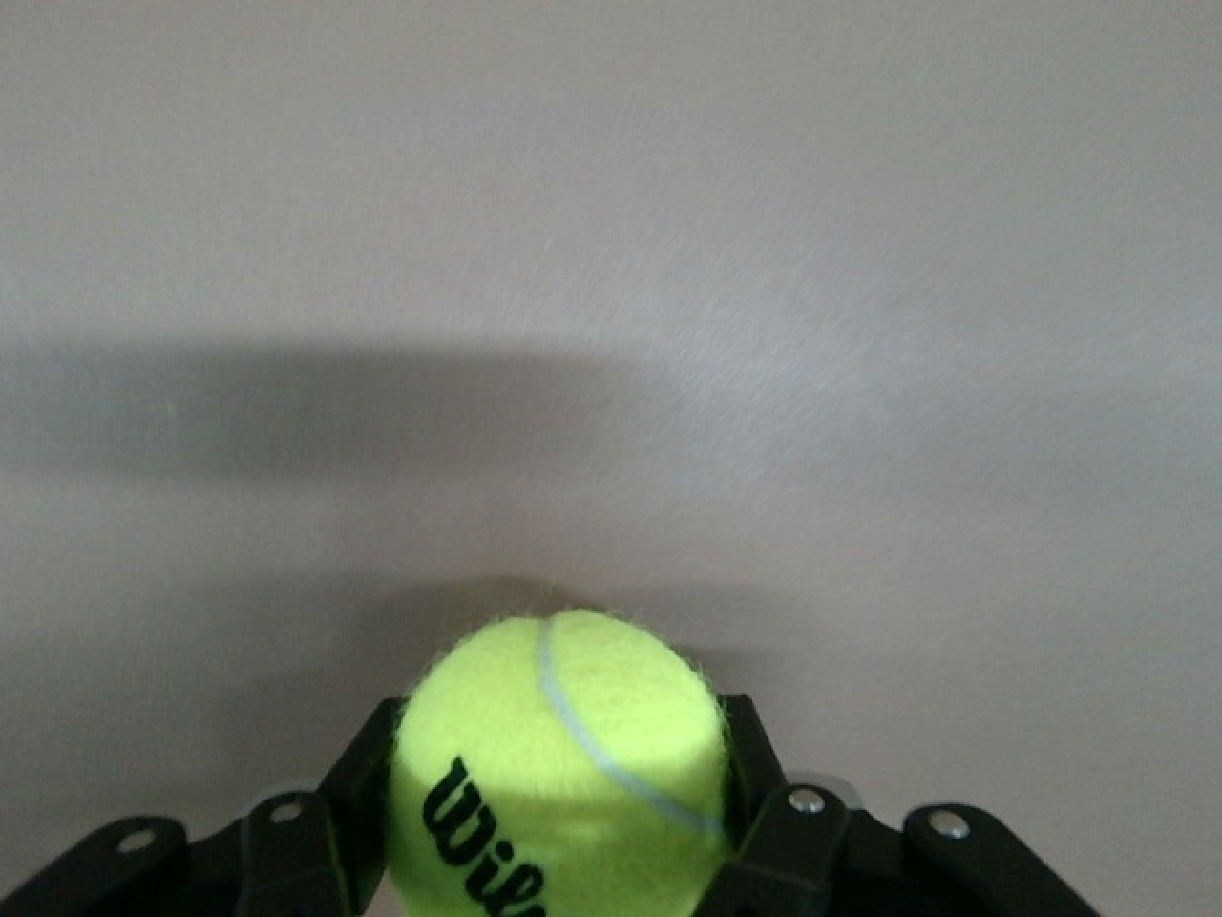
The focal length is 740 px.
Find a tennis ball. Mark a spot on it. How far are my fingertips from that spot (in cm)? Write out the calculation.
Where the fingertips would meet: pixel (566, 730), depth ≈ 16.4 cm
Tennis ball: pixel (558, 755), depth ≈ 11.2 cm
Forward = object depth − fingertip depth = 11.2 − 16.4 = -5.2 cm
Right of the fingertips ≈ 0.2 cm
Down from the fingertips ≈ -1.5 cm
Straight-line distance = √(forward² + right² + down²) = √((-5.2)² + 0.2² + (-1.5)²) = 5.4 cm
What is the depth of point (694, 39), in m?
0.16
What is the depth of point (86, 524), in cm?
16.2
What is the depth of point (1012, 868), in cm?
9.5
